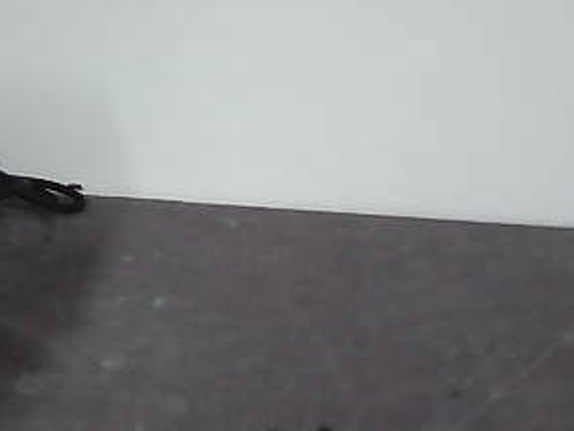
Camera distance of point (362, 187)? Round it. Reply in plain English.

From the look of it, point (362, 187) is 74cm from the camera.

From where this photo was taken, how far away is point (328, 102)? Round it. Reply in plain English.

The camera's distance to point (328, 102) comes out to 72cm.

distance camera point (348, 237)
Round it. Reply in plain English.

The depth of point (348, 237) is 69cm.

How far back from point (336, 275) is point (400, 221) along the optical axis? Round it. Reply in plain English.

The depth of point (400, 221) minus the depth of point (336, 275) comes out to 12cm.

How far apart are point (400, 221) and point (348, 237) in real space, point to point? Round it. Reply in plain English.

Straight-line distance, point (400, 221) to point (348, 237): 7cm.

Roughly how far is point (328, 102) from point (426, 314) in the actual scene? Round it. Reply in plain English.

The estimated distance from point (426, 314) to point (328, 102) is 22cm.

